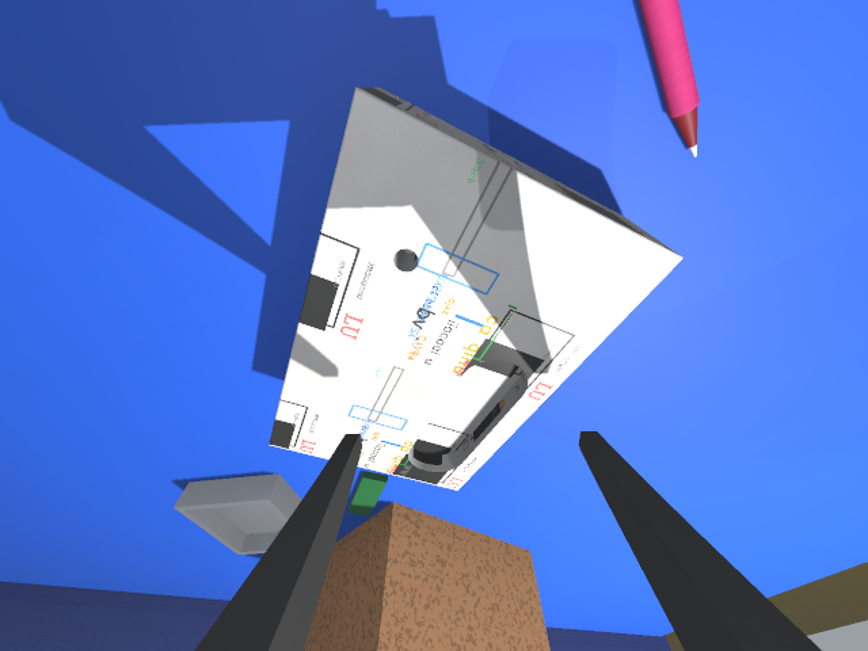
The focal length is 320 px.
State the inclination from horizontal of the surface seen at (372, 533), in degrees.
about 90°
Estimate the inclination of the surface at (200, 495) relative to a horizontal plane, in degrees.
about 90°
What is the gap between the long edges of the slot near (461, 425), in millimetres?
about 34mm
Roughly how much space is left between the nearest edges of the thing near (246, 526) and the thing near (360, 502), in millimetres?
about 42mm
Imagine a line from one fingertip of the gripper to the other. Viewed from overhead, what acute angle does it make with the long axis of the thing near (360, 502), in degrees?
about 68°
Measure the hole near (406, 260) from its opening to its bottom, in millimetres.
about 17mm
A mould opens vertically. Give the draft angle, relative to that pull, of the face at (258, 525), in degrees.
about 90°
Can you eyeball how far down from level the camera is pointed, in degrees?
about 54°
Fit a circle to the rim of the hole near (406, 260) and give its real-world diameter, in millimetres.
about 9mm
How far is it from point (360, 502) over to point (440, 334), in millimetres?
about 252mm
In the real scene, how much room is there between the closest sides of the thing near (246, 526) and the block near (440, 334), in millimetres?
about 124mm
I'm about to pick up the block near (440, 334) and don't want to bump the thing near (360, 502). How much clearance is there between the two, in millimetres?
about 85mm
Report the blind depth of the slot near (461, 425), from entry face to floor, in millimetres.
about 12mm
